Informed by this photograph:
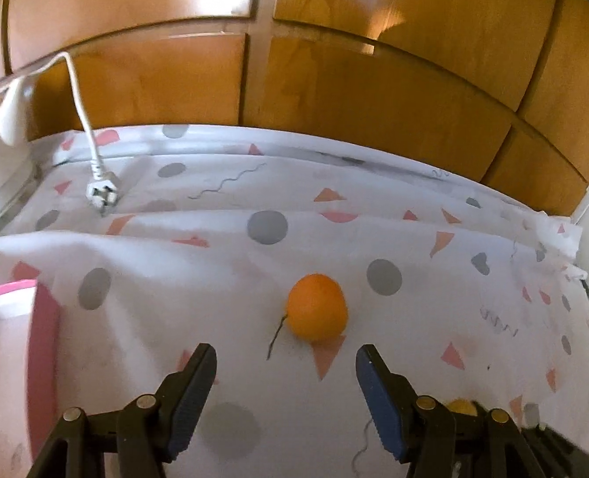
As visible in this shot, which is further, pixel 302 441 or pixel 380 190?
pixel 380 190

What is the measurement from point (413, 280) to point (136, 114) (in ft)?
1.197

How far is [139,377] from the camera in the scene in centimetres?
11.7

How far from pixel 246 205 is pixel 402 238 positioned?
0.139 meters

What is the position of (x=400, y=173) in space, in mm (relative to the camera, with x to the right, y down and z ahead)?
(140, -91, 335)

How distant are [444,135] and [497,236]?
16.2 cm

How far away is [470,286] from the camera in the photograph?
22.5 cm

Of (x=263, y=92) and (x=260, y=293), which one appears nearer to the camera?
(x=260, y=293)

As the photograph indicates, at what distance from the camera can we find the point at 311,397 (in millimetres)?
134

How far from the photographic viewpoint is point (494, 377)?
0.159m

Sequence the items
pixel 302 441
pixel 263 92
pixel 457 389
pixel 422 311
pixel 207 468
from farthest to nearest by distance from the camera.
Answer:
pixel 263 92 > pixel 422 311 > pixel 457 389 > pixel 302 441 > pixel 207 468

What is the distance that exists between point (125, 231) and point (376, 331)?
0.657ft

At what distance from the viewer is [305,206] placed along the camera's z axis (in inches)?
9.74

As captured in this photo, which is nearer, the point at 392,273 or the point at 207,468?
the point at 207,468

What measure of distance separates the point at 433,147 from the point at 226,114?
0.282 metres

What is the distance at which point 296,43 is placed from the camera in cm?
24.5

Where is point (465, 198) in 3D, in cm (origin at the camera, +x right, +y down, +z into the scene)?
(25.2, -6.8, 34.1)

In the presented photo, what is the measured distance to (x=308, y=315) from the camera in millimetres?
143

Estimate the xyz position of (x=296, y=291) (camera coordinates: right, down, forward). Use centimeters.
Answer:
(0.1, 3.0, 15.2)

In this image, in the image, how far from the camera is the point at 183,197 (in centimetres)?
23.0

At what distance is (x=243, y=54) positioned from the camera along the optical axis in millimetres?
250

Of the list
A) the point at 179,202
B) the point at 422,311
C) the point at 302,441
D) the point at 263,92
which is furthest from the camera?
the point at 263,92

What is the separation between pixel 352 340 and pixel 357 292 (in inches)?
1.56
